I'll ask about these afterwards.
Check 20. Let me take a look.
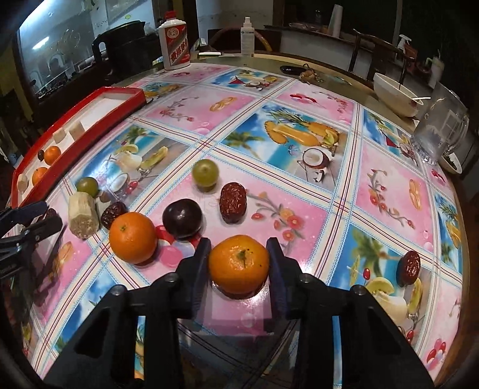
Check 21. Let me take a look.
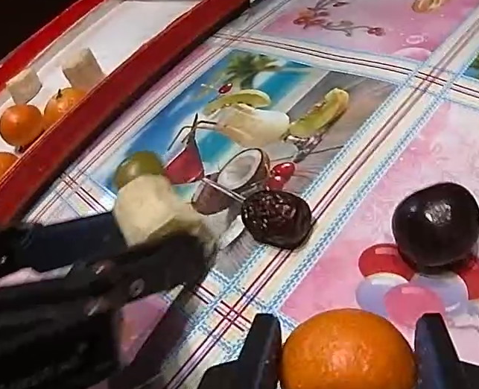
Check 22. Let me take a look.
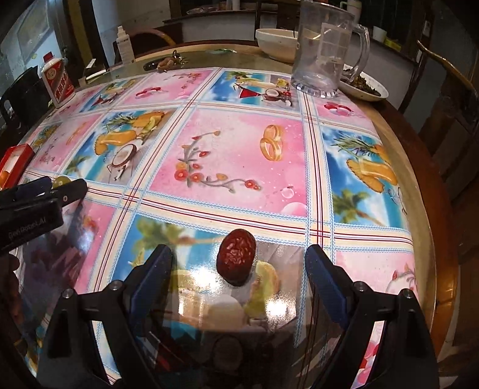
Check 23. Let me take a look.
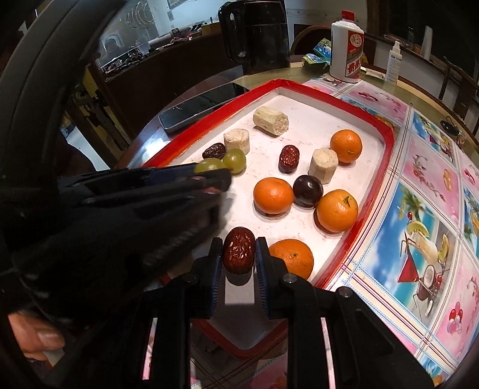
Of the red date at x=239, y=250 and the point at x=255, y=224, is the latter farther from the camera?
yes

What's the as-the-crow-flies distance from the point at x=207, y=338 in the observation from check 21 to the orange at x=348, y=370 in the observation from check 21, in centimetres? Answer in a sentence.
It's about 7.1 cm.

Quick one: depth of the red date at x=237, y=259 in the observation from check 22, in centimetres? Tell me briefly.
Maybe 10.0 cm.

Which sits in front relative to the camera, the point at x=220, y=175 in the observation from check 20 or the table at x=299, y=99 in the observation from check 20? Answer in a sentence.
That would be the point at x=220, y=175 in the observation from check 20.

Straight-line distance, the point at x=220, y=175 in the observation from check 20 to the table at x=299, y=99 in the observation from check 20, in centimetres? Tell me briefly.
Looks like 21.1 cm.

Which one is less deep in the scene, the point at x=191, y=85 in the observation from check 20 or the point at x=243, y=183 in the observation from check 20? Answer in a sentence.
The point at x=243, y=183 in the observation from check 20 is closest.

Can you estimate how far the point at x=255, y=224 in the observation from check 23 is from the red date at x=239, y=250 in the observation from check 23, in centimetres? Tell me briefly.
Somewhere around 5.3 cm.

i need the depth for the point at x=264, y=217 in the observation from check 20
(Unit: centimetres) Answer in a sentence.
It's roughly 14.1 cm from the lens.

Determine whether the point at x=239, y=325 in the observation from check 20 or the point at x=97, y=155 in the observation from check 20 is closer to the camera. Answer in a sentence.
That's the point at x=239, y=325 in the observation from check 20.

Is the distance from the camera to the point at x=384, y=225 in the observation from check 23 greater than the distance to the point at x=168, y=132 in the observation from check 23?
no

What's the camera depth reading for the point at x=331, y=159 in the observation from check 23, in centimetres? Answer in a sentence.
It's roughly 15.0 cm from the lens.

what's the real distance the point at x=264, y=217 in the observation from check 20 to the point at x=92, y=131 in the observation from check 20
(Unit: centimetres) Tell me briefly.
Close to 25.9 cm.

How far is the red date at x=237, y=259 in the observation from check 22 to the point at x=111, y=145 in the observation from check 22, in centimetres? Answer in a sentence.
It's about 19.3 cm.

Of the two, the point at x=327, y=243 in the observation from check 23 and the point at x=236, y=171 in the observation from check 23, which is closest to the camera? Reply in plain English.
Should be the point at x=327, y=243 in the observation from check 23.

